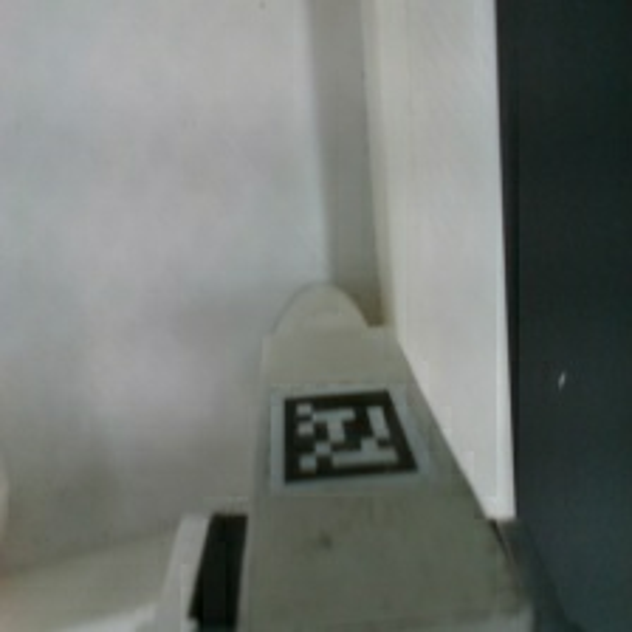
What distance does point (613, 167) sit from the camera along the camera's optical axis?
0.134m

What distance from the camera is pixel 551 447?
0.143 m

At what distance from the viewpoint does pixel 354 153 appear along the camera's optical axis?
130mm

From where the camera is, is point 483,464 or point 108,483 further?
point 108,483

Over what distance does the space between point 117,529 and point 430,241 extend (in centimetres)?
10.6

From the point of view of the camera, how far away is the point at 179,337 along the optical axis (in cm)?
13.4

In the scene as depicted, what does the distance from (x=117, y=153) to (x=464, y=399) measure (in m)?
0.103

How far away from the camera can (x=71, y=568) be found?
13.8cm

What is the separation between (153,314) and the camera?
0.133 metres

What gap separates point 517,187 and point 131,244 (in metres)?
0.115

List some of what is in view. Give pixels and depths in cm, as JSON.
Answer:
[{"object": "black table", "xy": [565, 283], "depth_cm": 13.7}]

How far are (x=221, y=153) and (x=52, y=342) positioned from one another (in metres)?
0.060

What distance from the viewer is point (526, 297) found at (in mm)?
137

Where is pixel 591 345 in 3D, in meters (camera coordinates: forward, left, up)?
(0.139, -0.084, -0.006)

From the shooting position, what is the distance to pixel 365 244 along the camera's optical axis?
0.132m

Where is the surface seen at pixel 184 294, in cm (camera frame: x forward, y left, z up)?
(13.3, 4.0, 0.3)
